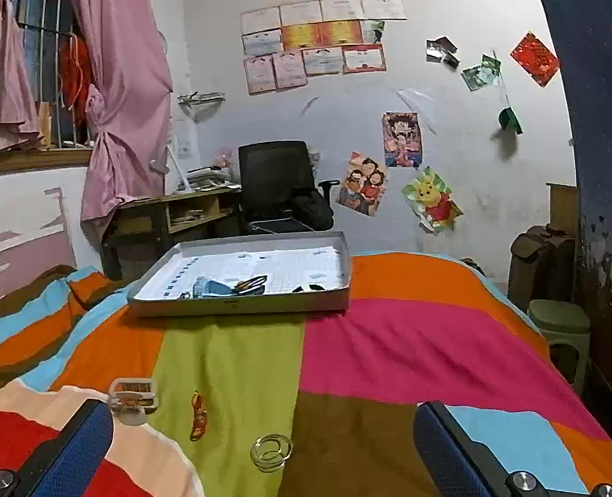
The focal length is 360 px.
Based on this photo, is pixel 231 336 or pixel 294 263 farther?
pixel 294 263

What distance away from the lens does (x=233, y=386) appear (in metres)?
0.403

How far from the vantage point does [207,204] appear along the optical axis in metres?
1.757

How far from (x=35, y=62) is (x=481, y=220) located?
2.593 m

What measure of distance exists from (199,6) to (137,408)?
2.854 m

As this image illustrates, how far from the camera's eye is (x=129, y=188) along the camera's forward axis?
1.608m

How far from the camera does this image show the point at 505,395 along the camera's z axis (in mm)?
347

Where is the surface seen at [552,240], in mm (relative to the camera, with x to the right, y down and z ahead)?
(992, -70, 1188)

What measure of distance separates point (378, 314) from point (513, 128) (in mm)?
2108

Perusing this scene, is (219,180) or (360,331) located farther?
(219,180)

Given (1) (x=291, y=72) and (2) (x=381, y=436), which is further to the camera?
(1) (x=291, y=72)

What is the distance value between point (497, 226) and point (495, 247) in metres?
0.139

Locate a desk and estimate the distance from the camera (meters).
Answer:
(170,215), 1.380 meters

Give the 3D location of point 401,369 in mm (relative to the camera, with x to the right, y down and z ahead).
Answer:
(120, 144, 411)

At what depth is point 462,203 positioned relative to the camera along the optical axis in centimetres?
217.6

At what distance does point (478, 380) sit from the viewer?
373 mm

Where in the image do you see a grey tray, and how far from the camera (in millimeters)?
[239, 306], 482 millimeters

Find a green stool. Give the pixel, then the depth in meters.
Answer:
(557, 324), 0.907 meters

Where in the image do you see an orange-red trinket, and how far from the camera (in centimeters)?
(198, 414), 36.5 centimeters

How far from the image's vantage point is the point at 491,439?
290mm

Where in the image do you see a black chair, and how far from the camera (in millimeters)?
[277, 184], 2122 millimeters

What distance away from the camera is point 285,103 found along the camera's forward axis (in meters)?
2.271
